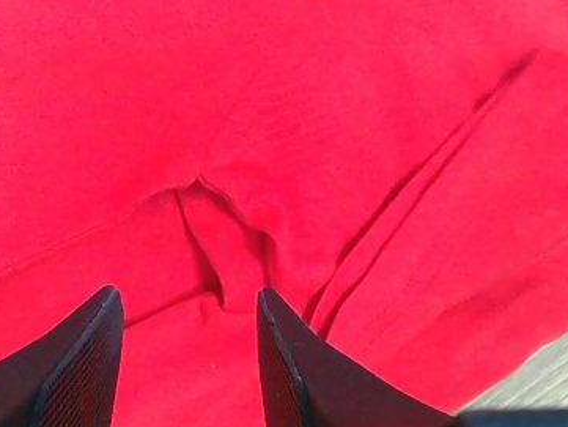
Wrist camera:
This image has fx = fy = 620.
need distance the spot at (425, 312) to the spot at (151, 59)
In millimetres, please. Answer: It's about 145 mm.
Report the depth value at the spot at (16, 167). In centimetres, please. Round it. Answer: Approximately 18 cm.
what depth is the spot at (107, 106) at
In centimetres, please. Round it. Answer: About 19 cm.
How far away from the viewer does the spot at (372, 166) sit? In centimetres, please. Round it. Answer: 24 cm.
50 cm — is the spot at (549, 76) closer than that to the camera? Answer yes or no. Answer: yes
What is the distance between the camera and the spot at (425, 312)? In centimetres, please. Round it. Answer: 25 cm or so.
